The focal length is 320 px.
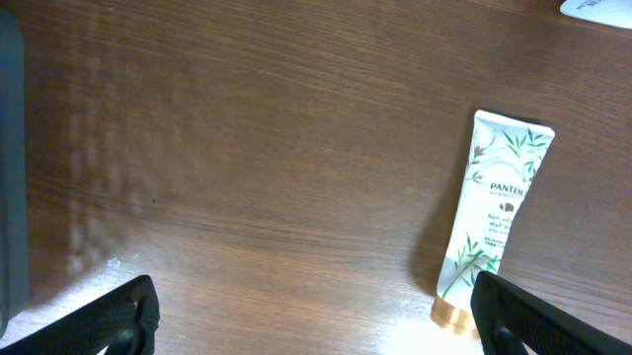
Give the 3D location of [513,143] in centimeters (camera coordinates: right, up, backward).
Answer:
(18.3, 3.2, -29.6)

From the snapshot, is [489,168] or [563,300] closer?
[489,168]

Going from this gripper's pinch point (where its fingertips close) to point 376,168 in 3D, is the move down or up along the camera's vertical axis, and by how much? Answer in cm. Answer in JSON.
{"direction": "up", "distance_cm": 4.4}

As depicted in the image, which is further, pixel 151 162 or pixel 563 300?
pixel 563 300

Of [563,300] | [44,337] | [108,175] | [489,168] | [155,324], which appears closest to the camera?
[44,337]

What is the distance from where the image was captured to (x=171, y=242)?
0.337 meters

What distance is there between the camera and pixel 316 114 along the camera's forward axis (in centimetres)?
31.1

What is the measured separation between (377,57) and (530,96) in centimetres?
15.4

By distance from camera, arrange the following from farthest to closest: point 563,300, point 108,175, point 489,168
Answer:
point 563,300 > point 108,175 > point 489,168

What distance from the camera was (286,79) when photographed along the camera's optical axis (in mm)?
304

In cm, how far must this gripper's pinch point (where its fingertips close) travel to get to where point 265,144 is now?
23.7

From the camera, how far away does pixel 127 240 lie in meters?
0.337

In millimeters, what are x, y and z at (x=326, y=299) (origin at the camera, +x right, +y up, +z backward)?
(10, -133, -352)

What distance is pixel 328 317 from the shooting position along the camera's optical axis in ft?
1.170

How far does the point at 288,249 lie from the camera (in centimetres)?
34.0

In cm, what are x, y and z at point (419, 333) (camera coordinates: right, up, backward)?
(11.5, -17.7, -36.2)

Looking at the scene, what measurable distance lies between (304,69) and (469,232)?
223mm

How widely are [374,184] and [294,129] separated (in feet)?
0.320

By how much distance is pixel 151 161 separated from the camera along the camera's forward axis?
319 mm

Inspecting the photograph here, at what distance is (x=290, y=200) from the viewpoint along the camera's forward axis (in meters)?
0.329

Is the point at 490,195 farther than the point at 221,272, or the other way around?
the point at 221,272

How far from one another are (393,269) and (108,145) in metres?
0.320

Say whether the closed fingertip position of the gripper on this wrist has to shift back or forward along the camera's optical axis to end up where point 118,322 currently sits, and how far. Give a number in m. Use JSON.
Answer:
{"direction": "back", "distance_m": 0.017}

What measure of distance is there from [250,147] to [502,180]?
0.241 meters

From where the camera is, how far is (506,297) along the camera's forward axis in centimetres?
8.0

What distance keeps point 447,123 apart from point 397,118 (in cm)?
5.0

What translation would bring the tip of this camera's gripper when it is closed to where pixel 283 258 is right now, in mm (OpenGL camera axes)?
(-35, -52, -247)
